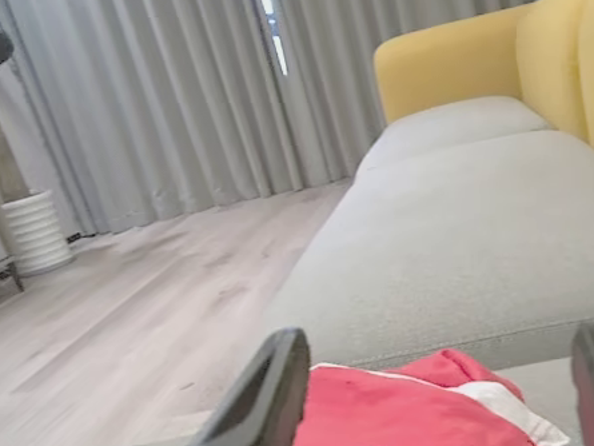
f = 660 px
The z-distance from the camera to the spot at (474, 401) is 0.30 m.
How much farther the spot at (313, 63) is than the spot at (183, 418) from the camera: 2.29 m.
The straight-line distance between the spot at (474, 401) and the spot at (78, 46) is 3.97 m.
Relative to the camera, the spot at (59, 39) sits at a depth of 3.95 m.
